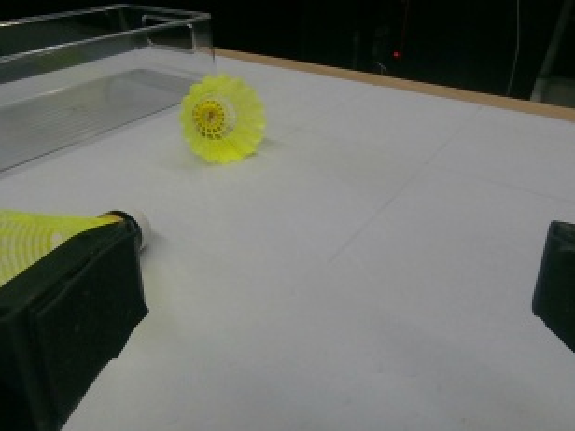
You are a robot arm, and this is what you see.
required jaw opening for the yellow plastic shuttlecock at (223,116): 60 mm.
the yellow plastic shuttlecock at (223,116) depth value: 317 mm.
